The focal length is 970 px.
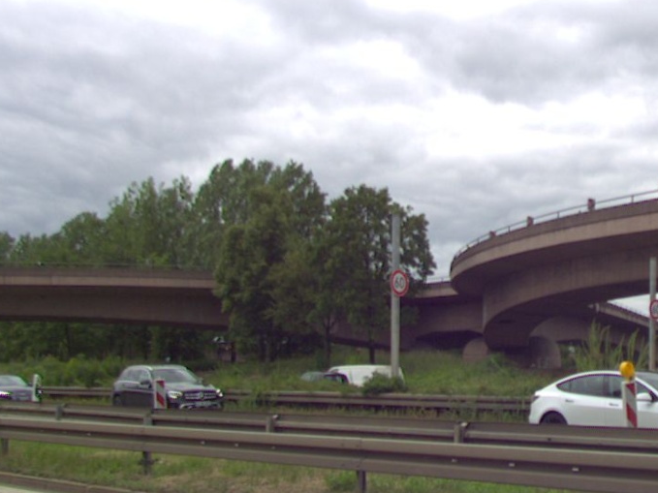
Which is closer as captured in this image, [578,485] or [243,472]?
[578,485]

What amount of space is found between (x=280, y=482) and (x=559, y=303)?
43.3 metres

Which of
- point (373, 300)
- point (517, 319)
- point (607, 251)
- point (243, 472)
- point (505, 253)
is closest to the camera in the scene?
point (243, 472)

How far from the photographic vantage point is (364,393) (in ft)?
89.5

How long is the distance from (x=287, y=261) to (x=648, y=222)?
33462 mm

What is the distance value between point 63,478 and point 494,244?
4086cm

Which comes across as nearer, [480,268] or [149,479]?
[149,479]

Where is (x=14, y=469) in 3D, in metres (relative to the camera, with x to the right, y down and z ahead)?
(-4.33, 3.05, 14.12)

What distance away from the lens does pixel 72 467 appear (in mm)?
13351

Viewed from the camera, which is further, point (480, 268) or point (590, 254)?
point (480, 268)

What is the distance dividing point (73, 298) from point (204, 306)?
9591 millimetres

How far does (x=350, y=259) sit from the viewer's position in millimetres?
57059

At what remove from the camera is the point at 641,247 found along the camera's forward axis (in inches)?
1622

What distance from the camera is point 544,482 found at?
7.37m

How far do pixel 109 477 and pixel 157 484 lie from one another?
0.87 metres

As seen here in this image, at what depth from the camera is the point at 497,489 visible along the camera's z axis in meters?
9.02

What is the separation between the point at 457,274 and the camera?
61.9 m

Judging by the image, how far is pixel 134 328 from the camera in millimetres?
79869

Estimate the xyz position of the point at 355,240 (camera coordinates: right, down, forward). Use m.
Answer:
(1.66, -0.28, 56.49)

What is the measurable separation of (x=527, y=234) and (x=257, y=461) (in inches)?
1516

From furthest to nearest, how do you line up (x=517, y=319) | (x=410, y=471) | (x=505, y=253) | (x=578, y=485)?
1. (x=517, y=319)
2. (x=505, y=253)
3. (x=410, y=471)
4. (x=578, y=485)

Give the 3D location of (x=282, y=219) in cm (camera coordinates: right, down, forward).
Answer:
(-298, -173, 6854)

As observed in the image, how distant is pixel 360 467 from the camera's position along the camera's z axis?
360 inches
